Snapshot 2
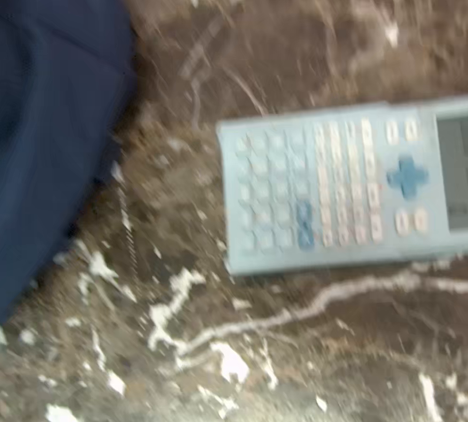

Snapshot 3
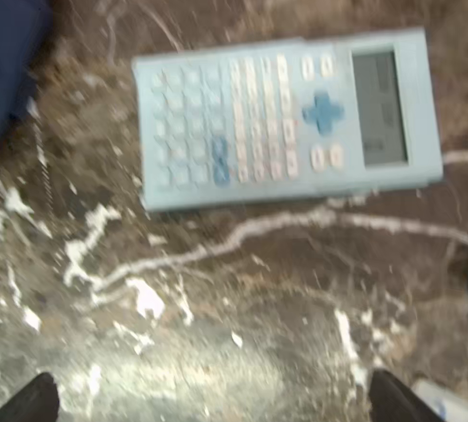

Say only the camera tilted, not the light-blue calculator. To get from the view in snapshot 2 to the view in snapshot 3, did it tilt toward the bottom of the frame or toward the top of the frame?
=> toward the bottom of the frame
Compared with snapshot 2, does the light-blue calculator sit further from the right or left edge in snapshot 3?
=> right
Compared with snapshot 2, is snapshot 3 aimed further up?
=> no
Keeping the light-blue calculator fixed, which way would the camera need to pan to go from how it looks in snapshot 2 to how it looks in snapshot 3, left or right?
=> right
